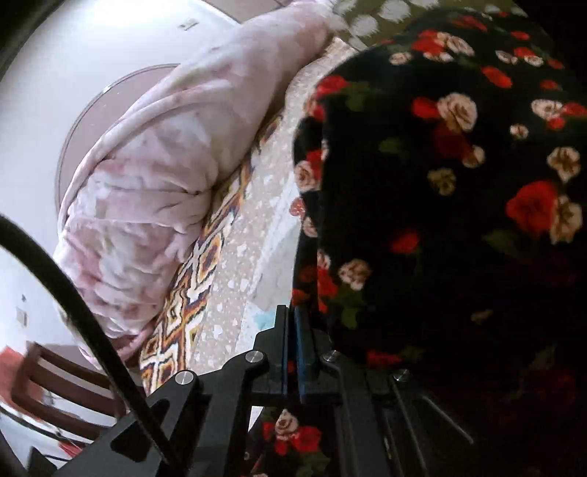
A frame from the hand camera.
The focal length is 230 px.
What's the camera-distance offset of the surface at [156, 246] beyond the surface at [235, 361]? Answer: My estimate is 27.9 centimeters.
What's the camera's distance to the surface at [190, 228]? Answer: 37.3 centimeters from the camera.
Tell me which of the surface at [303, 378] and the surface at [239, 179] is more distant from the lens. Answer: The surface at [239, 179] is the farther one.
